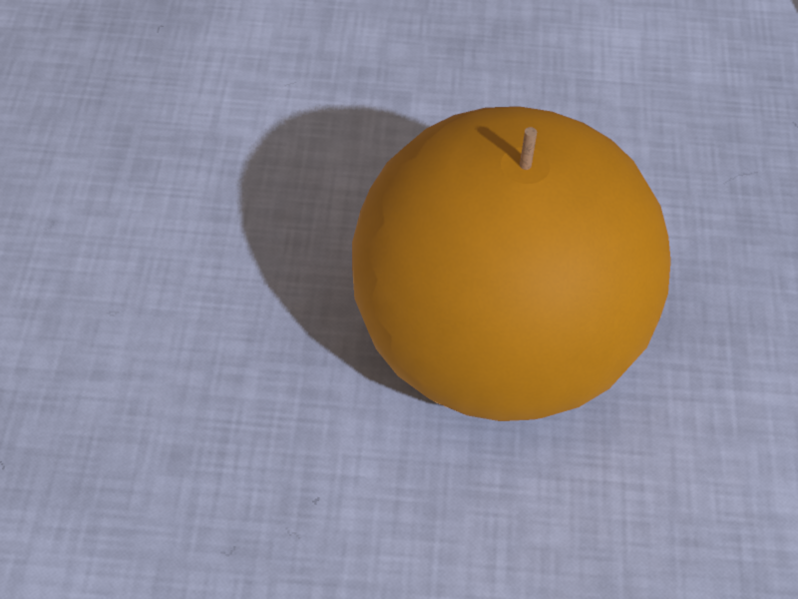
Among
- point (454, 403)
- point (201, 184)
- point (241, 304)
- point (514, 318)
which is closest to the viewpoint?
point (514, 318)

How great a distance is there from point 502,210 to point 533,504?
7.4cm

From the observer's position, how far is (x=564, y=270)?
279mm

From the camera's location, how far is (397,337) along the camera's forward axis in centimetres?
29.4

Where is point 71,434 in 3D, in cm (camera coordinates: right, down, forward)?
(-7.7, 3.2, 32.1)

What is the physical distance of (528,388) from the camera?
290mm

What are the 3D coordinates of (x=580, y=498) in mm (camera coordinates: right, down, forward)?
(42, 46, 316)

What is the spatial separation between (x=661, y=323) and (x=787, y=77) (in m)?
0.102

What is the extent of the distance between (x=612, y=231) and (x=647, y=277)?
0.014 meters

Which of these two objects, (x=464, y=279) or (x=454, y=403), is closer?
(x=464, y=279)

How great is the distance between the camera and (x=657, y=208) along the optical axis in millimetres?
302

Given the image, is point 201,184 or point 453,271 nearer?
point 453,271

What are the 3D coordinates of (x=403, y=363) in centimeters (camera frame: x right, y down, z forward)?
(0.1, 1.4, 29.9)

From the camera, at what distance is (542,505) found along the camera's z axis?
314 millimetres

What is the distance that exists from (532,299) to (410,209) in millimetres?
33

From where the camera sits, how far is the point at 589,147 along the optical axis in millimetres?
294

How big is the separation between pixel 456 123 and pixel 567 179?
0.100 feet

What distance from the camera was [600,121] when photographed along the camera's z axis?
1.274ft

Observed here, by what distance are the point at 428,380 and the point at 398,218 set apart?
0.036 meters

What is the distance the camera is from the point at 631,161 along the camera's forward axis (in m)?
0.304

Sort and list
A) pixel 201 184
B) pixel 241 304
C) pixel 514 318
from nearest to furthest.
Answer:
1. pixel 514 318
2. pixel 241 304
3. pixel 201 184

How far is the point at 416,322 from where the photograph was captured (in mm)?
288

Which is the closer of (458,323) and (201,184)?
(458,323)
